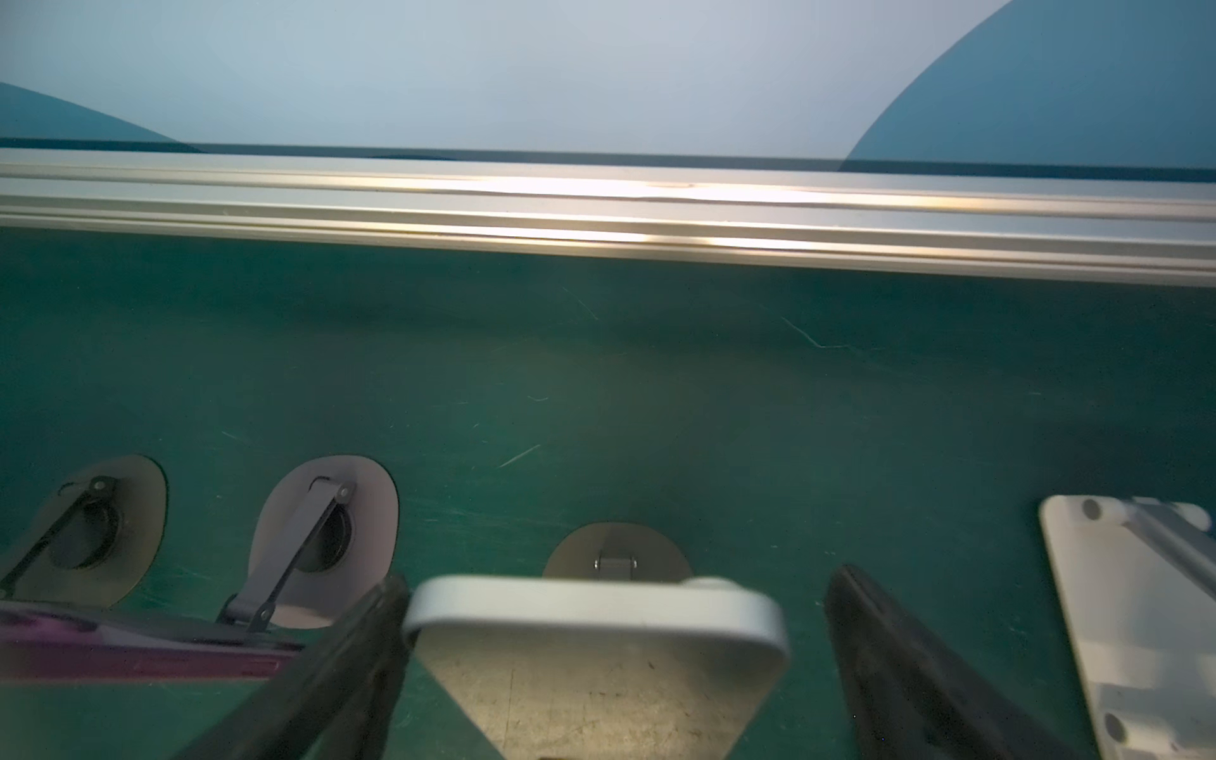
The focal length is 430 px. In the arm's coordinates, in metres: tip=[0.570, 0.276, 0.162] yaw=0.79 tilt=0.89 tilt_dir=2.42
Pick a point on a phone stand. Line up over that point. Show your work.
Phone stand: pixel (616, 559)
Spot straight below the gripper: (607, 593)
Gap right in the picture ~ -0.006 m (measured parallel to the ground, though from here the point appears right of the landing spot)
Gap up in the picture ~ 0.006 m
Picture right, in the arm's axes = (cos(yaw), sin(yaw)) = (cos(0.79), sin(0.79)) = (0.704, 0.710)
Picture up, in the arm's axes = (-sin(yaw), cos(yaw)) = (-0.710, 0.704)
Move = gap right * picture right + gap up * picture up = -0.006 * (0.704, 0.710) + 0.006 * (-0.710, 0.704) = (-0.008, 0.000) m
Target = tip + move = (0.570, 0.276) + (-0.008, 0.000) = (0.562, 0.276) m
Length of the move = sqrt((-0.008)**2 + 0.000**2) = 0.008 m
Lined up to begin with (within 0.02 m)? 0.008 < 0.02, so yes
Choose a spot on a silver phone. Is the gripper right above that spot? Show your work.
Silver phone: pixel (593, 615)
Spot straight below the gripper: (607, 593)
Gap right in the picture ~ 0.000 m
Gap up in the picture ~ -0.001 m
Picture right, in the arm's axes = (cos(yaw), sin(yaw)) = (cos(0.79), sin(0.79)) = (0.704, 0.710)
Picture up, in the arm's axes = (-sin(yaw), cos(yaw)) = (-0.710, 0.704)
Move = gap right * picture right + gap up * picture up = 0.000 * (0.704, 0.710) + (-0.001) * (-0.710, 0.704) = (0.001, -0.001) m
Target = tip + move = (0.570, 0.276) + (0.001, -0.001) = (0.571, 0.275) m
Length of the move = sqrt(0.001**2 + (-0.001)**2) = 0.001 m
Lined up (within 0.02 m)? 0.001 < 0.02, so yes
